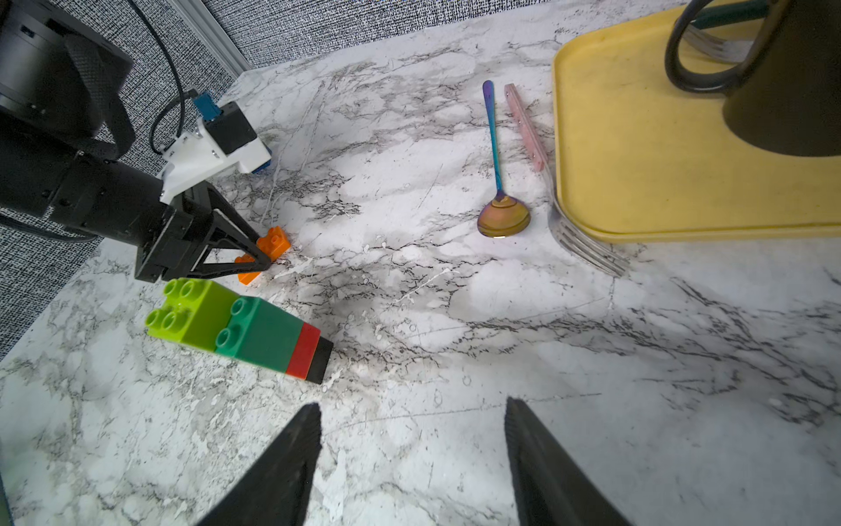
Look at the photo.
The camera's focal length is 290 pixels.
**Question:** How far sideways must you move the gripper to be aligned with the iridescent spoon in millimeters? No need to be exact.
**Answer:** Right: 70 mm.

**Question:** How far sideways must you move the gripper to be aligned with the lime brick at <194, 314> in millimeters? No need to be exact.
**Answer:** Left: 112 mm.

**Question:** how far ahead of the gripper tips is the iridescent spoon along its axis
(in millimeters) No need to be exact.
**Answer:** 152 mm.

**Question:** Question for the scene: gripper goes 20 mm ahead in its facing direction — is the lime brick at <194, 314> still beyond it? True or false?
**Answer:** True.

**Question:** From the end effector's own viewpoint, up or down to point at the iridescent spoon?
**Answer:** Up.

